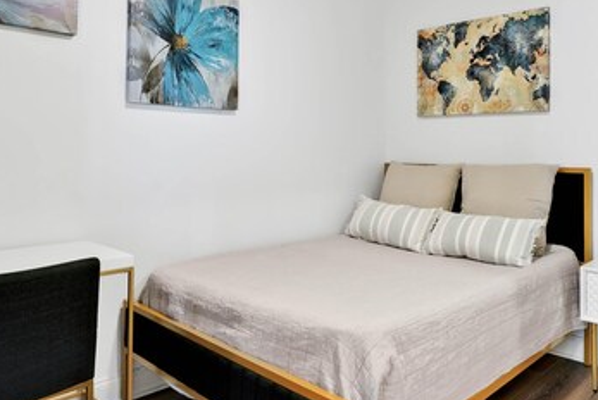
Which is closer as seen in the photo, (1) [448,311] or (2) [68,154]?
(1) [448,311]

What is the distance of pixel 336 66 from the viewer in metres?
3.43

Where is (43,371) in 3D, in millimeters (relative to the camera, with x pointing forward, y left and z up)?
(1726, 761, -506)

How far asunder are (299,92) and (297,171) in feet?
1.60

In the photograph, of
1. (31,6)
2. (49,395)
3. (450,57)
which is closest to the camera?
(49,395)

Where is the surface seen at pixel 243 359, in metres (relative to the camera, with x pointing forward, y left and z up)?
(1.91, 0.18, -0.54)

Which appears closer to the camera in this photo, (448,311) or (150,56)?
(448,311)

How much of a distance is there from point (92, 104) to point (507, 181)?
2.17 meters

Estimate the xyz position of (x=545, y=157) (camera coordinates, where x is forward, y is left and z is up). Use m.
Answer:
(2.96, -1.43, 0.25)

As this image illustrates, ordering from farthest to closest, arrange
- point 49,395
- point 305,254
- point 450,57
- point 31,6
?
point 450,57 → point 305,254 → point 31,6 → point 49,395

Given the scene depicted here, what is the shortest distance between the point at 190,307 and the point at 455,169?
1.81 meters

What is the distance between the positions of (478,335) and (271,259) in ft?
3.49

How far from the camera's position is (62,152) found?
7.54ft

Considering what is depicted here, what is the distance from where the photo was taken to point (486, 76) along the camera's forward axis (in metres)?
3.15

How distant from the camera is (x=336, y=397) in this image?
161 cm

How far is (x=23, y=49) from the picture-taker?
215cm

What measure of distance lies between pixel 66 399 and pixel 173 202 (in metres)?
0.92

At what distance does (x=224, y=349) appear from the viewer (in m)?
2.00

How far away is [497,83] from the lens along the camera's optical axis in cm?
311

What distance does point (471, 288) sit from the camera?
215 cm

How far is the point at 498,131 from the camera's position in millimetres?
3162

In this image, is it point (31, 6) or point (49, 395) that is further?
point (31, 6)

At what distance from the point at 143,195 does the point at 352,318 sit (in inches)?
49.4
